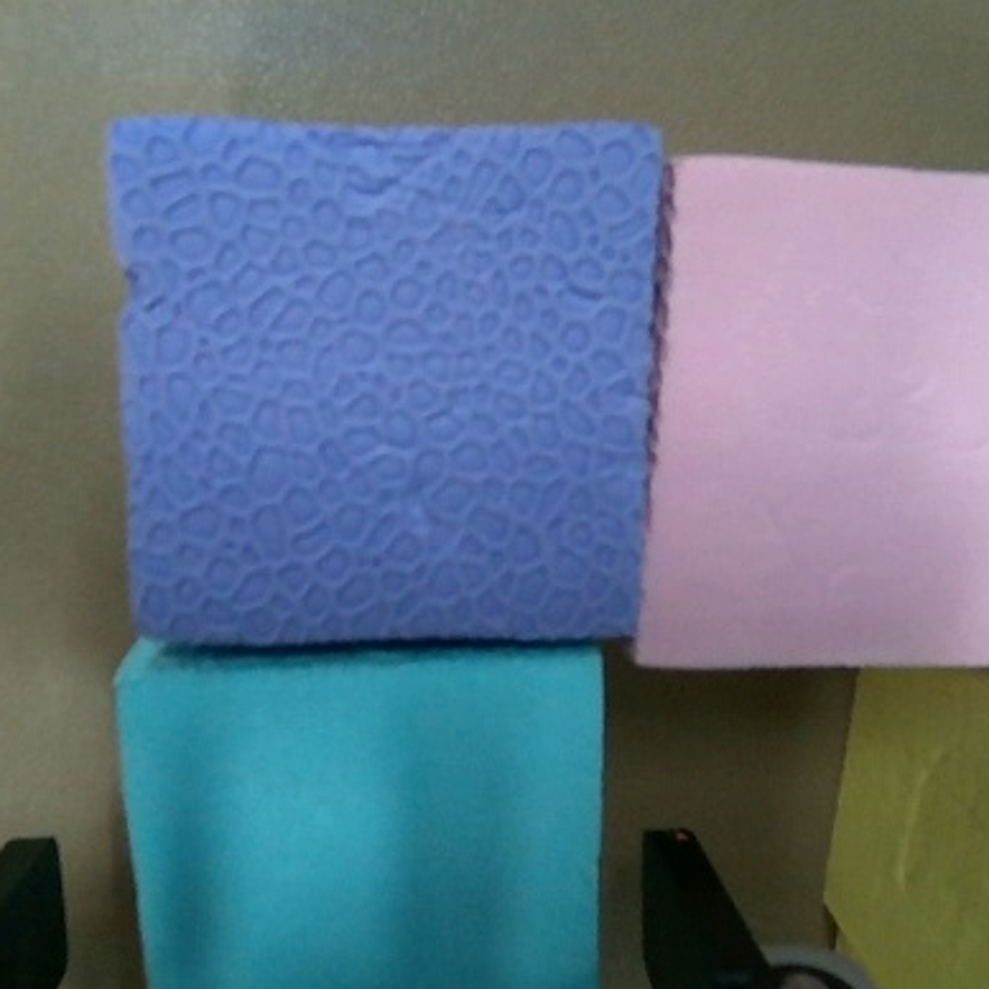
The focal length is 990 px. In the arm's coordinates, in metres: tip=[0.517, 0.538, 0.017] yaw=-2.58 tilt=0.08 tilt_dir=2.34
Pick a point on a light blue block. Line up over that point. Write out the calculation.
Light blue block: at (358, 857)
Where the gripper would land: (356, 847)
Gap right in the picture ≈ 0.001 m
Gap up in the picture ≈ 0.021 m
Picture right, in the arm's axes = (cos(yaw), sin(yaw)) = (cos(-2.58), sin(-2.58)) = (-0.846, -0.533)
Picture up, in the arm's axes = (-sin(yaw), cos(yaw)) = (0.533, -0.846)
Move = gap right × picture right + gap up × picture up = 0.001 × (-0.846, -0.533) + 0.021 × (0.533, -0.846) = (0.010, -0.018) m
New position = tip + move = (0.517, 0.538) + (0.010, -0.018) = (0.527, 0.520) m
Distance to move = √(0.010² + (-0.018)²) = 0.021 m
Lined up before the move (within 0.02 m)? 0.021 ≥ 0.02, so no
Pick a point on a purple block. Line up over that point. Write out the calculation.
Purple block: at (386, 378)
Where the gripper would land: (356, 847)
Gap right in the picture ≈ 0.006 m
Gap up in the picture ≈ 0.081 m
Picture right, in the arm's axes = (cos(yaw), sin(yaw)) = (cos(-2.58), sin(-2.58)) = (-0.846, -0.533)
Picture up, in the arm's axes = (-sin(yaw), cos(yaw)) = (0.533, -0.846)
Move = gap right × picture right + gap up × picture up = 0.006 × (-0.846, -0.533) + 0.081 × (0.533, -0.846) = (0.038, -0.072) m
New position = tip + move = (0.517, 0.538) + (0.038, -0.072) = (0.555, 0.466) m
Distance to move = √(0.038² + (-0.072)²) = 0.081 m
Lined up before the move (within 0.02 m)? 0.081 ≥ 0.02, so no
